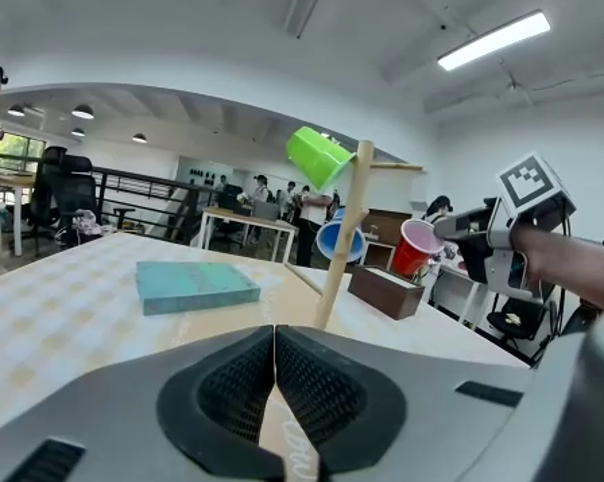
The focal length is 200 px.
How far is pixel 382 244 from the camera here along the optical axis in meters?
4.22

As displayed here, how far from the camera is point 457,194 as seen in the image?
3129 millimetres

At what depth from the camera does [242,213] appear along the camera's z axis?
8.790 ft

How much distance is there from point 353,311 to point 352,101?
3325 millimetres

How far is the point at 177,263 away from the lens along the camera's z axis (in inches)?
17.54

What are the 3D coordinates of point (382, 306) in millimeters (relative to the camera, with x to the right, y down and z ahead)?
(245, 198, 601)

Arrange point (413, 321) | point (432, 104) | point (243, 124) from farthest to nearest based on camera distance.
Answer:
point (243, 124) > point (432, 104) > point (413, 321)

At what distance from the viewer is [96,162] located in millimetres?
3244

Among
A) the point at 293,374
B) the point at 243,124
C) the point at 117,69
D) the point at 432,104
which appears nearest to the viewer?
the point at 293,374

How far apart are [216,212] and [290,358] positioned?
8.442 ft

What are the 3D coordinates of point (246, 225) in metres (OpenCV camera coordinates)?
(-1.136, -0.313, 4.039)

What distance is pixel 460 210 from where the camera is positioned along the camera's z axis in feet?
10.11

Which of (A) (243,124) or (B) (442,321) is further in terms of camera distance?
(A) (243,124)

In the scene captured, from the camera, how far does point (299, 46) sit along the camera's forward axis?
2.33 meters

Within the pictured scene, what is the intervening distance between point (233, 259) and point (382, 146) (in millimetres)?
3302

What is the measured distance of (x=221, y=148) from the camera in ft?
14.64

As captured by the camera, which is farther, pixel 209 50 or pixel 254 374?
pixel 209 50

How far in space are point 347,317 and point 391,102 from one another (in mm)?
3850

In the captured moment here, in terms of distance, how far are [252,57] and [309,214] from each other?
2.49 meters

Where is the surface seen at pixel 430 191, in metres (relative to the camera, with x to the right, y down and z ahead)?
(2.495, -0.903, 3.622)

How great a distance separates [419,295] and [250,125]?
520.3cm

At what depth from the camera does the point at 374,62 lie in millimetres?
2668

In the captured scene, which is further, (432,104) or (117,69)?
(432,104)
